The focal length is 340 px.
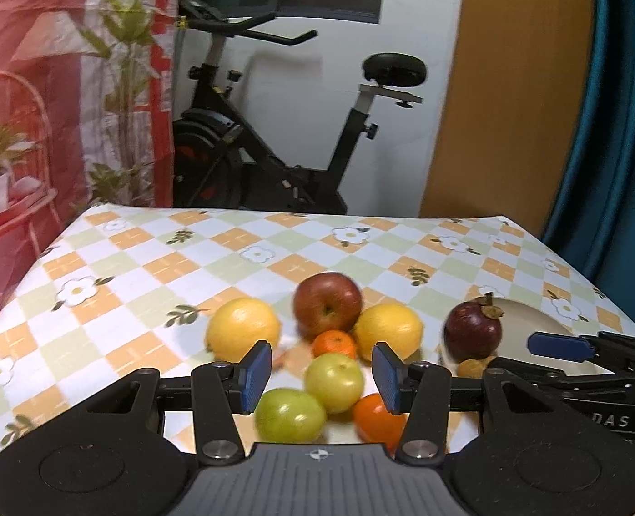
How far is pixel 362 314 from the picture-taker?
0.922ft

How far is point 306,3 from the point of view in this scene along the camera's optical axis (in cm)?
107.3

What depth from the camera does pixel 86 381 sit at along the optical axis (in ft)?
0.70

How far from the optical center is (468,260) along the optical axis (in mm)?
465

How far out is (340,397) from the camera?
21.6 centimetres

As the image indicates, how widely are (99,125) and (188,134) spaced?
40.3 centimetres

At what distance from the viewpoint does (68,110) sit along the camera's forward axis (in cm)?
59.7

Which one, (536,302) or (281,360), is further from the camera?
(536,302)

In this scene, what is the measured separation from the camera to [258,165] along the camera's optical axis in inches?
44.80

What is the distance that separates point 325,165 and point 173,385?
4.127ft

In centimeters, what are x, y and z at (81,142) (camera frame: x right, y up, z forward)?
(-59.2, 29.4, 67.1)

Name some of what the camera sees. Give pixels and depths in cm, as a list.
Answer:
- red apple (328,302): 27.9 cm
- black exercise bike (257,147): 106.6 cm

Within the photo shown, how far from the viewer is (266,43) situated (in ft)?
3.68

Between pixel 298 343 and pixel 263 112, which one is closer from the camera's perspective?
pixel 298 343

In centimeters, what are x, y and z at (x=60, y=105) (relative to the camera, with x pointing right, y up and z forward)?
(-60.2, 35.9, 56.8)

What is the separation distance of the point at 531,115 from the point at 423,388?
70.4 centimetres

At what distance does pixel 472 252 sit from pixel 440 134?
0.29 m

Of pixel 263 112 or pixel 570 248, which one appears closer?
pixel 570 248
